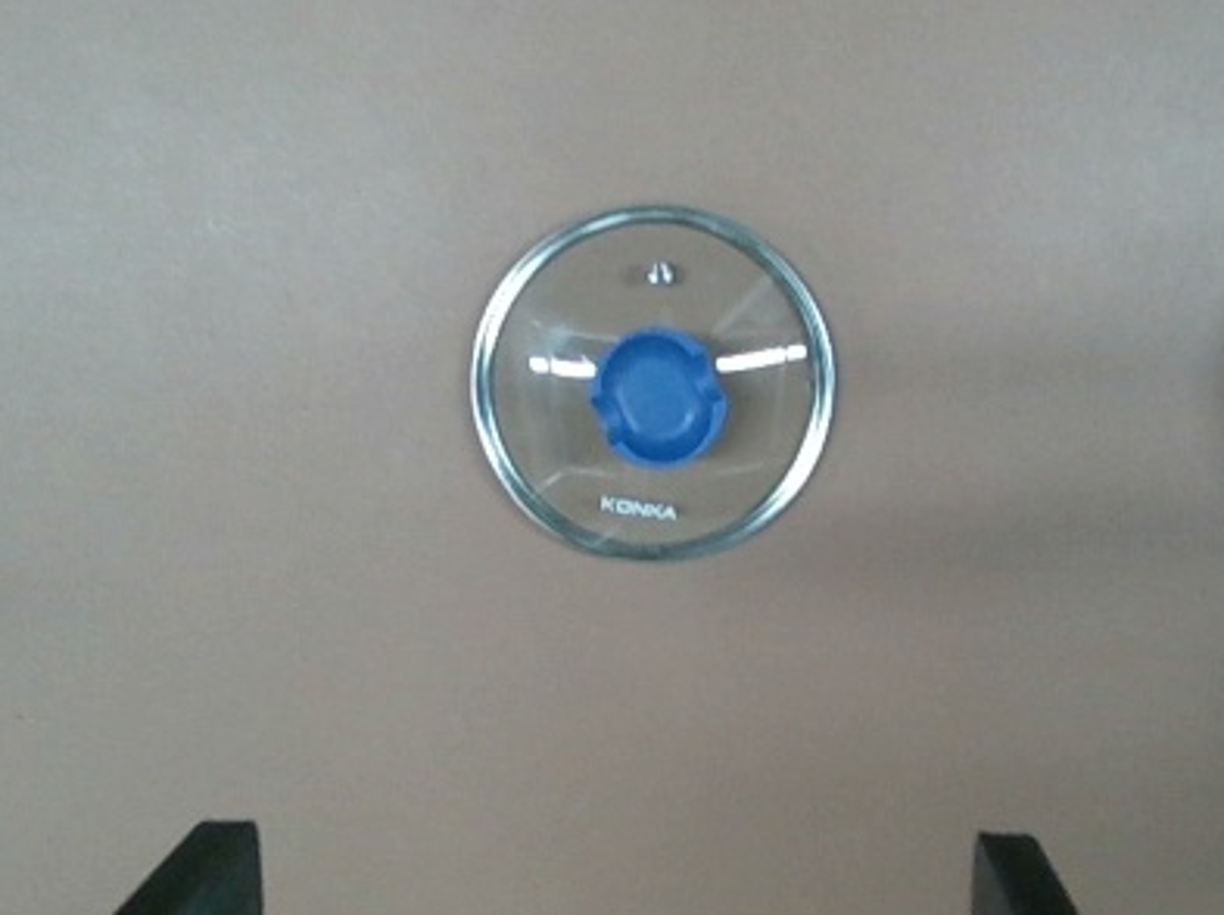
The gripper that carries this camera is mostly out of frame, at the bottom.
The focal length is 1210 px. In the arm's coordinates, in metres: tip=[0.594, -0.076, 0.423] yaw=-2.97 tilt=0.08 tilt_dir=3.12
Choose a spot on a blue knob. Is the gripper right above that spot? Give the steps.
Blue knob: at (661, 403)
Where the gripper would land: (609, 485)
Offset right in the image ≈ 0.024 m
Offset up in the image ≈ 0.044 m
Image right, in the arm's axes = (cos(yaw), sin(yaw)) = (cos(-2.97), sin(-2.97)) = (-0.985, -0.171)
Image up, in the arm's axes = (-sin(yaw), cos(yaw)) = (0.171, -0.985)
Move = offset right * image right + offset up * image up = 0.024 * (-0.985, -0.171) + 0.044 * (0.171, -0.985) = (-0.016, -0.047) m
New position = tip + move = (0.594, -0.076) + (-0.016, -0.047) = (0.578, -0.123) m
Length of the move = sqrt((-0.016)^2 + (-0.047)^2) = 0.050 m
Lined up (within 0.02 m)? 0.050 >= 0.02, so no
